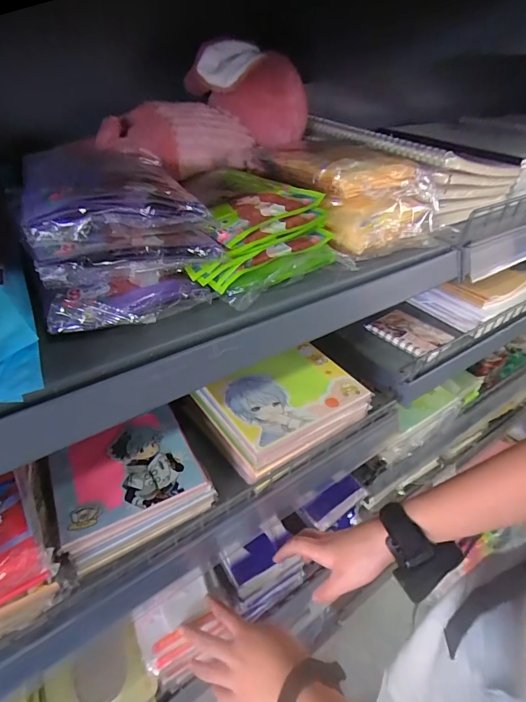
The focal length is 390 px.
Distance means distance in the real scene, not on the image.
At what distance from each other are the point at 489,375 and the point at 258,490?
25.85 inches

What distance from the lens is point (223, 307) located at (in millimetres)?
293

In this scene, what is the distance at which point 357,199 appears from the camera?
34.9 centimetres

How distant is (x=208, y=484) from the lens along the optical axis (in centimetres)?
40.8

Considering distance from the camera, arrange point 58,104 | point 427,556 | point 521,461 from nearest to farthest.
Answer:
point 521,461 < point 427,556 < point 58,104

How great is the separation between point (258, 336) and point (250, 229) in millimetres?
80

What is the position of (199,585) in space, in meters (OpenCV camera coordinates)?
(-0.081, 0.299, 0.500)

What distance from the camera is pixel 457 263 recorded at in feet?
1.331

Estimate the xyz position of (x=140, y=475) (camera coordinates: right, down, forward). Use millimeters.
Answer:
(-127, 129, 407)

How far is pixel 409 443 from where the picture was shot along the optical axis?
0.692 m

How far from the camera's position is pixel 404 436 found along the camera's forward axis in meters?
0.679

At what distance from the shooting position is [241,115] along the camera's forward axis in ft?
1.441

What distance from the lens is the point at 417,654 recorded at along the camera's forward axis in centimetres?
65.0

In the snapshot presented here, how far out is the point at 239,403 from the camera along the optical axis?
455mm

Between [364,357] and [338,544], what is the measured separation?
0.848ft

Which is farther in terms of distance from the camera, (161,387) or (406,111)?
(406,111)

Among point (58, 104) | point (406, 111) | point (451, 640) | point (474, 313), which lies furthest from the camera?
point (406, 111)

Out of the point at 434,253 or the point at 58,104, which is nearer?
the point at 434,253

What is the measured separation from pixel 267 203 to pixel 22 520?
335mm

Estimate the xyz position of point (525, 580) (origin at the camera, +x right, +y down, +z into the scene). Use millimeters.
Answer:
(282, 247, 421)

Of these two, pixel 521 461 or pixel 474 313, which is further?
pixel 474 313

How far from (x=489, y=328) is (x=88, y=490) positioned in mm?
609

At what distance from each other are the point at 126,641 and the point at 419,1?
0.712 m
